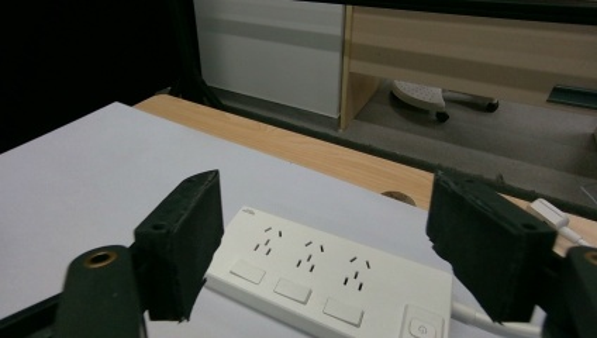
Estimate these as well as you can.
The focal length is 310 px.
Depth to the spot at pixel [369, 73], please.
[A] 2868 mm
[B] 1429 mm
[B]
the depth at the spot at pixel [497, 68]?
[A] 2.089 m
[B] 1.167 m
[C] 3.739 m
[B]
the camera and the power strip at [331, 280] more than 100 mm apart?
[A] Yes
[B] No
[A]
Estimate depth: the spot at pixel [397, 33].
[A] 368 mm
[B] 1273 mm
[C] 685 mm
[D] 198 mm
[B]
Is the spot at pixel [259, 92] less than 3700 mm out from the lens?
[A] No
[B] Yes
[B]
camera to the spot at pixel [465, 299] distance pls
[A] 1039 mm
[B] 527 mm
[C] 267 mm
[C]
